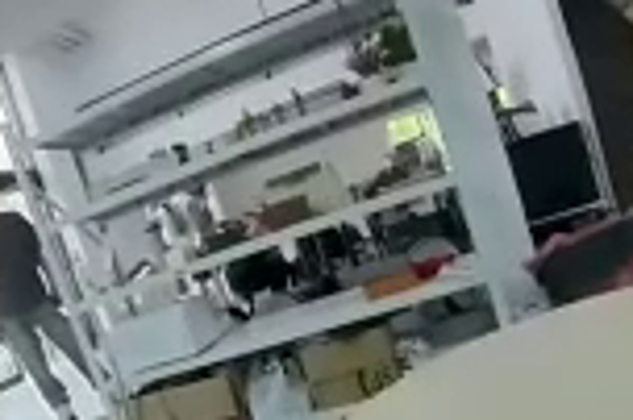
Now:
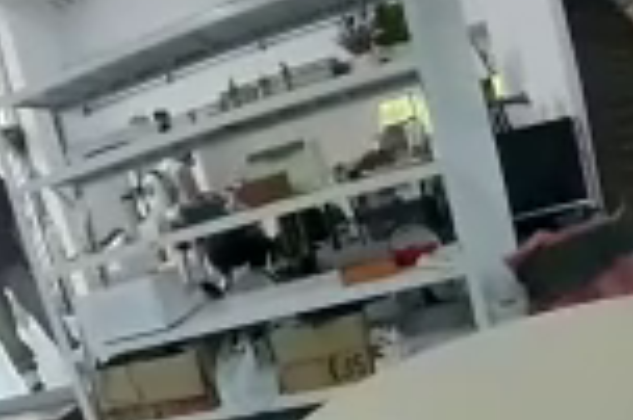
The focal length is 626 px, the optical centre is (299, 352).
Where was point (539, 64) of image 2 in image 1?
[542, 72]
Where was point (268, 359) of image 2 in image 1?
[298, 377]
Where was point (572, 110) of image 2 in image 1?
[578, 114]
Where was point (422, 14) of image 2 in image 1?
[425, 32]
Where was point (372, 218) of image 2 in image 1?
[389, 234]
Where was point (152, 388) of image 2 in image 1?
[185, 413]
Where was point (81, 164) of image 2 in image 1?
[103, 200]
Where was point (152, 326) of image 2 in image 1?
[181, 353]
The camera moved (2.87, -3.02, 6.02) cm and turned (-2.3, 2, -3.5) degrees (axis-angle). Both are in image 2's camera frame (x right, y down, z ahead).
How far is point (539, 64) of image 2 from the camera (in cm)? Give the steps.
Same point in image 1: (542, 72)
Lens distortion: too large to triangulate
Estimated depth ≈ 466.2 cm
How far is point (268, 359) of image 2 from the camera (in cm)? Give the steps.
Same point in image 1: (298, 377)
Lens distortion: small
With the camera's turn undone = (298, 377) rotated by (2.3, -2, 3.5) degrees = (275, 351)
Parallax in y = 351 − 359 = -8 px, too small to triangulate
Estimated depth ≈ 285.8 cm
